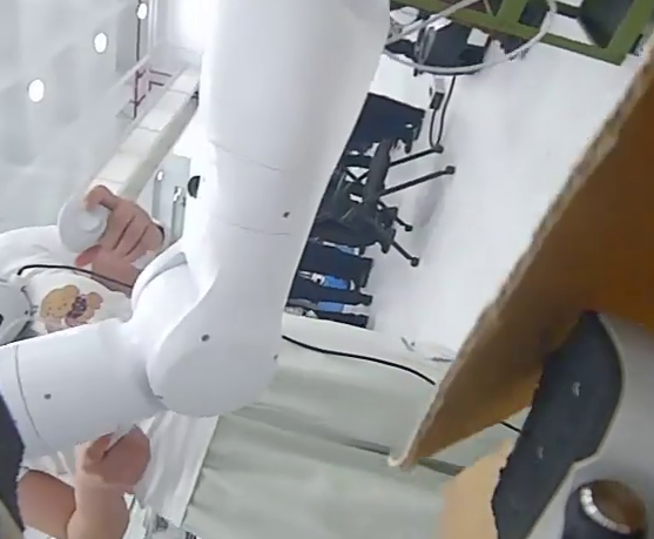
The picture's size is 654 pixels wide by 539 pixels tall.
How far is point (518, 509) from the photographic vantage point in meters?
0.09

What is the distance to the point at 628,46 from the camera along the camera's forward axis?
1567mm

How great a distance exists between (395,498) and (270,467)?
0.16 m

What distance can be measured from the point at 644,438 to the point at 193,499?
67.7 centimetres

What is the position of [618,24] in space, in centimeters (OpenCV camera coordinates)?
(76.3, -65.0, 156.1)

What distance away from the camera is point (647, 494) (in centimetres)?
7.9

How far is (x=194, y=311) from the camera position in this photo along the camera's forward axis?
350mm

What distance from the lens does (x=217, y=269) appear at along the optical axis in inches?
13.41

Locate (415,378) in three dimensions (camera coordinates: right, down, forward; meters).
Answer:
(0.104, 0.138, 0.710)

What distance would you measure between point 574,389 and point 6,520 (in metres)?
0.09

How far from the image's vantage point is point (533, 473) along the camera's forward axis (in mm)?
92

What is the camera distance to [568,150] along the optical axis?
1.99 metres

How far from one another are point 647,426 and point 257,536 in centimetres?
67.7

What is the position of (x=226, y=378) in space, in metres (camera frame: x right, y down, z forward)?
(-0.073, 0.075, 0.379)

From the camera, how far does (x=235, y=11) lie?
271mm

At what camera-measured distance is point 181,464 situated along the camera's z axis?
0.66m
